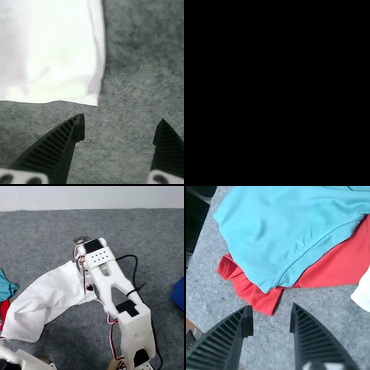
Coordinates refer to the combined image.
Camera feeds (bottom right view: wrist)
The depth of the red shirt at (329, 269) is 251 mm.
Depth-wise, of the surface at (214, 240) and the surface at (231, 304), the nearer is the surface at (231, 304).
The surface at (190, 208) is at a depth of 977 mm.
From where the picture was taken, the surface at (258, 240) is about 290 mm away.
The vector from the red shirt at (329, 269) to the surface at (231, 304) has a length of 183 mm.
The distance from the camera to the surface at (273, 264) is 273 mm.
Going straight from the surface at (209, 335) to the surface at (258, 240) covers 211 mm.
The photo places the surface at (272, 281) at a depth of 258 mm.
